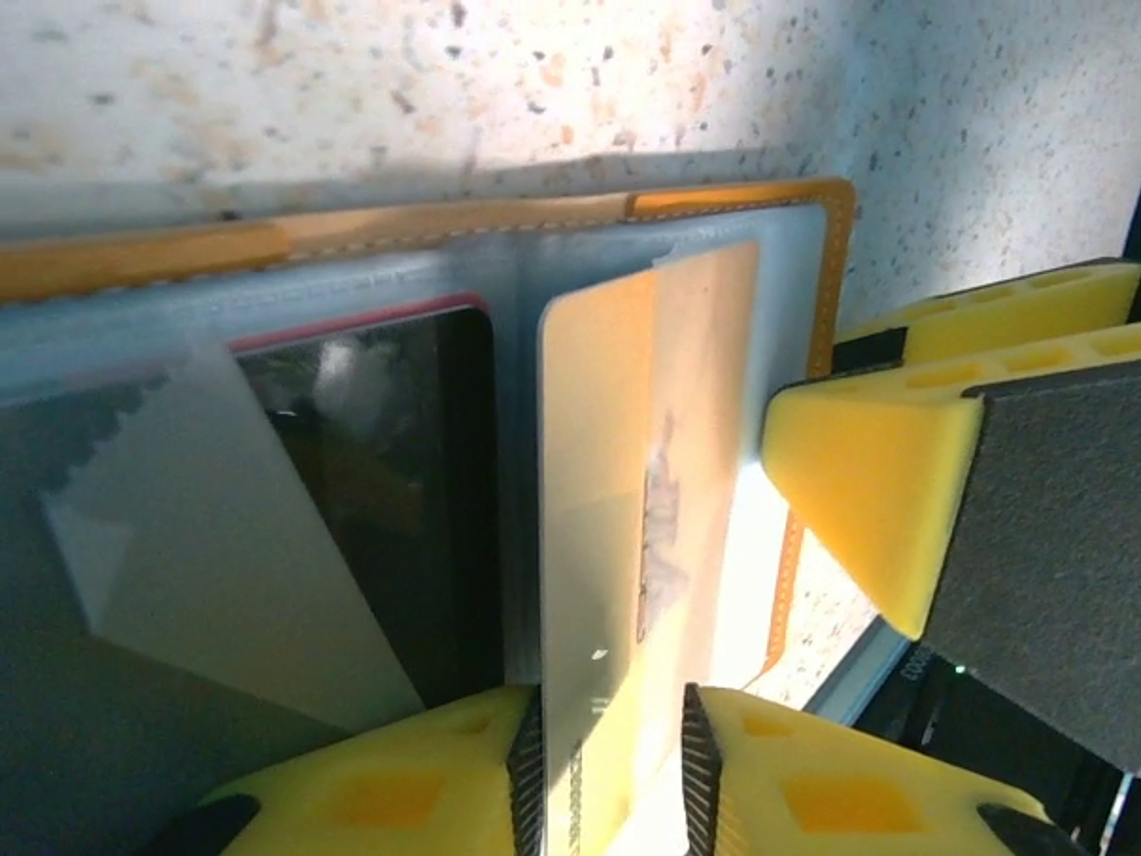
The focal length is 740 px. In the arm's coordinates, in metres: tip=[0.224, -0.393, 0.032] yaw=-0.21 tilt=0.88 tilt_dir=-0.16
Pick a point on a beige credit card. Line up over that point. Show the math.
Beige credit card: pixel (643, 569)
Where the gripper would land: (563, 689)
Error right in the picture ≈ 0.018 m
Error up in the picture ≈ 0.009 m
Picture right, in the arm's axes = (cos(yaw), sin(yaw)) = (cos(-0.21), sin(-0.21)) = (0.978, -0.208)
Picture up, in the arm's axes = (-sin(yaw), cos(yaw)) = (0.208, 0.978)
Move = error right × picture right + error up × picture up = 0.018 × (0.978, -0.208) + 0.009 × (0.208, 0.978) = (0.019, 0.005) m
Target = tip + move = (0.224, -0.393) + (0.019, 0.005) = (0.243, -0.388) m
Length of the move = √(0.019² + 0.005²) = 0.01965 m
Lined up already (within 0.02 m)? 0.01965 < 0.02, so yes
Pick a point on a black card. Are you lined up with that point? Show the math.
Black card: pixel (407, 492)
Where the gripper would land: (563, 689)
Error right in the picture ≈ -0.015 m
Error up in the picture ≈ 0.033 m
Picture right, in the arm's axes = (cos(yaw), sin(yaw)) = (cos(-0.21), sin(-0.21)) = (0.978, -0.208)
Picture up, in the arm's axes = (-sin(yaw), cos(yaw)) = (0.208, 0.978)
Move = error right × picture right + error up × picture up = -0.015 × (0.978, -0.208) + 0.033 × (0.208, 0.978) = (-0.008, 0.035) m
Target = tip + move = (0.224, -0.393) + (-0.008, 0.035) = (0.216, -0.358) m
Length of the move = √((-0.008)² + 0.035²) = 0.036 m
Lined up (within 0.02 m)? 0.036 ≥ 0.02, so no
